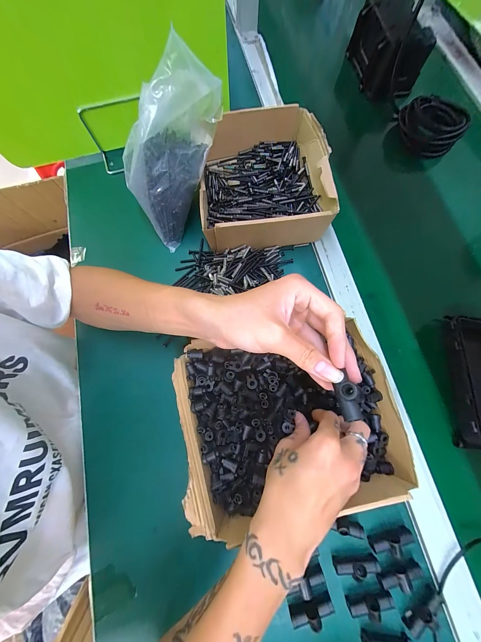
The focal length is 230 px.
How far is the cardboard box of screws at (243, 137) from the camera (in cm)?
37.3
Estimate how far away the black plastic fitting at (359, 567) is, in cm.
26.8
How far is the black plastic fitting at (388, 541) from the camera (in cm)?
27.3
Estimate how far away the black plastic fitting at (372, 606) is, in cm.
25.8
